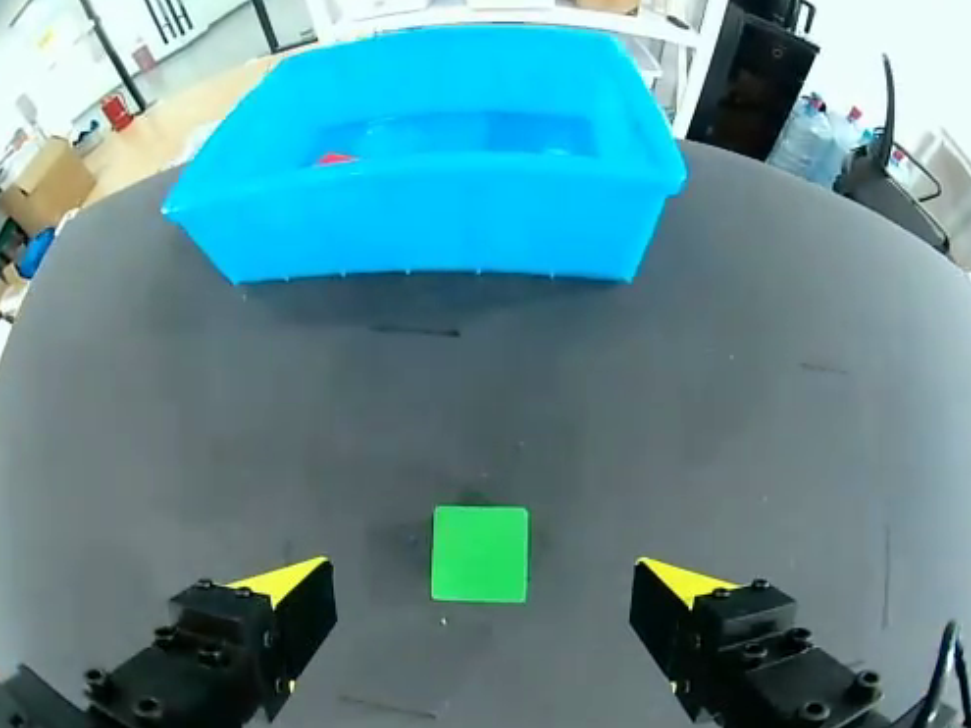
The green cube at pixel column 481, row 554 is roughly 2.9 cm across.
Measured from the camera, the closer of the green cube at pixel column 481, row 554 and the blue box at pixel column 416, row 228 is the green cube.
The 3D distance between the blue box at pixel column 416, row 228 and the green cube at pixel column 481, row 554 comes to 12.9 cm.
